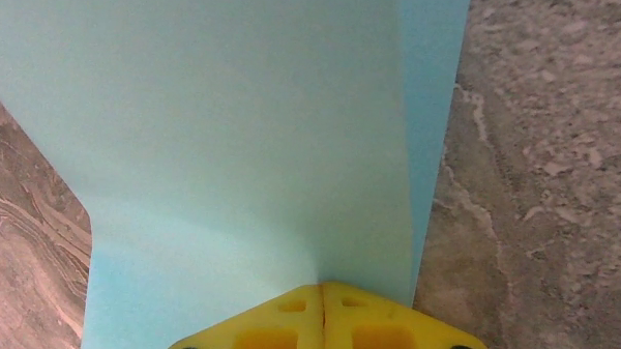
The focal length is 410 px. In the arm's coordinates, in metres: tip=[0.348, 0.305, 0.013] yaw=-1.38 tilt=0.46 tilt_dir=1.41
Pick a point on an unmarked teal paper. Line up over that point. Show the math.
Unmarked teal paper: pixel (228, 88)
Going straight down, the gripper lands at: (327, 302)
Offset right in the picture: about -0.021 m
Offset up in the picture: about 0.049 m
Picture right, in the arm's axes = (cos(yaw), sin(yaw)) = (cos(-1.38), sin(-1.38)) = (0.190, -0.982)
Picture up, in the arm's axes = (-sin(yaw), cos(yaw)) = (0.982, 0.190)
Move = offset right * picture right + offset up * picture up = -0.021 * (0.190, -0.982) + 0.049 * (0.982, 0.190) = (0.044, 0.030) m
Goal = tip + move = (0.348, 0.305) + (0.044, 0.030) = (0.392, 0.335) m
Distance to move = sqrt(0.044^2 + 0.030^2) = 0.053 m
Lined up before moving (within 0.02 m)? 0.053 >= 0.02, so no
